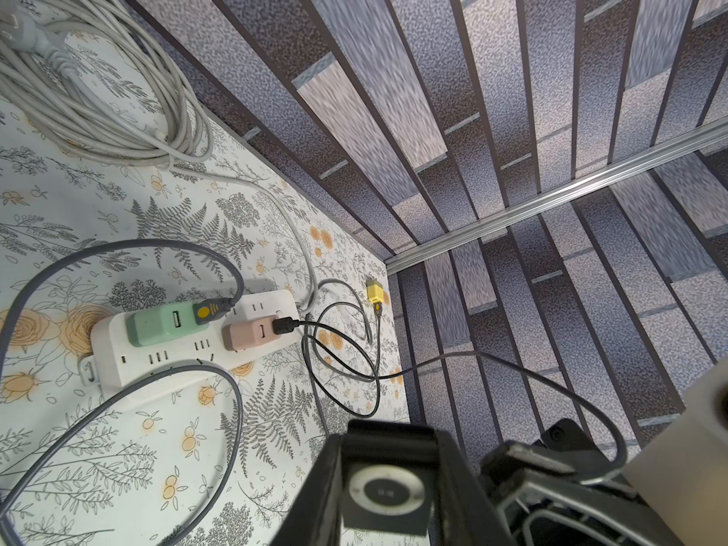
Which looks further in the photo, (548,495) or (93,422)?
(93,422)

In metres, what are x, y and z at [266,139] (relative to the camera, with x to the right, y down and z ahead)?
(-0.174, -0.228, 0.572)

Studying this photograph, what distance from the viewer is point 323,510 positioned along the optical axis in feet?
0.215

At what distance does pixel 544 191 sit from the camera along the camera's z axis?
78.9 cm

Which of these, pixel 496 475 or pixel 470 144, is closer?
pixel 496 475

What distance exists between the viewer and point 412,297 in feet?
3.030

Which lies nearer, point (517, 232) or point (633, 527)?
point (633, 527)

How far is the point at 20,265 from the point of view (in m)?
0.251

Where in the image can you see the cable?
(464, 353)

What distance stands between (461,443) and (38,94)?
855 mm

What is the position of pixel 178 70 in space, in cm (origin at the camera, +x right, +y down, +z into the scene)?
(-25.3, -26.1, 44.0)

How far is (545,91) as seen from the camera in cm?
55.5

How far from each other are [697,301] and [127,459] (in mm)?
925

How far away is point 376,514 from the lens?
3.12 inches

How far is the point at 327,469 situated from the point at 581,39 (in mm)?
685

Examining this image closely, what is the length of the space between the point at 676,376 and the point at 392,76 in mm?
749

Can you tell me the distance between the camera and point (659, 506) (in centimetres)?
12.0

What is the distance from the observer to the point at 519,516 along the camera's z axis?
0.096 meters
